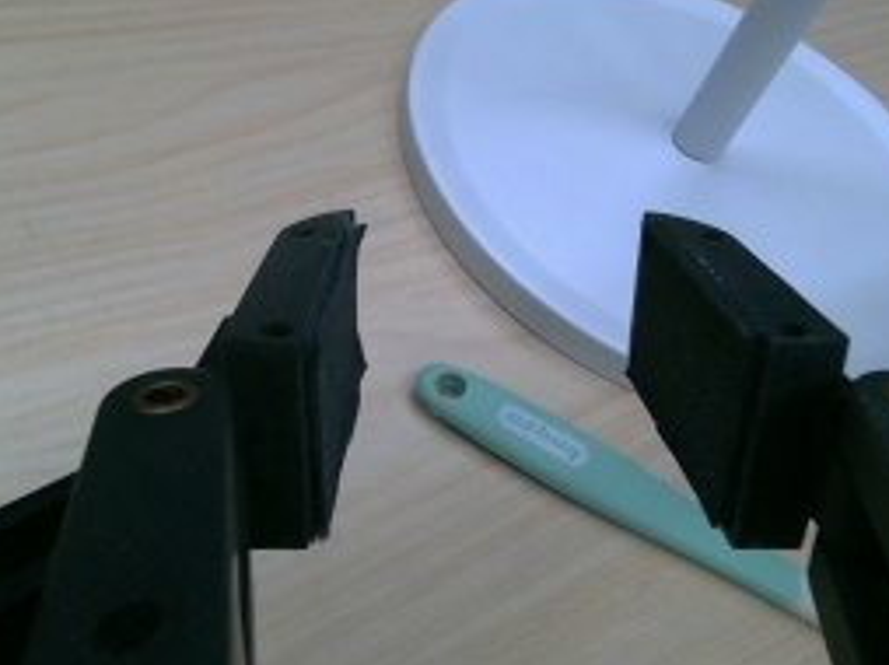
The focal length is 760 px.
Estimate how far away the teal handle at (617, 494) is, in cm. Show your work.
Real span ≈ 1.5 cm
Edges: (606, 515), (635, 464)
Span in pixels = √((635 − 606)² + (515 − 464)²) = 59 px
Depth = focal length × real span / span in pixels = 760 × 1.5 / 59 = 19.3 cm
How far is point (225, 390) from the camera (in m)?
0.075
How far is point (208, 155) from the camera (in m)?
0.231
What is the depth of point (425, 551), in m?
0.174
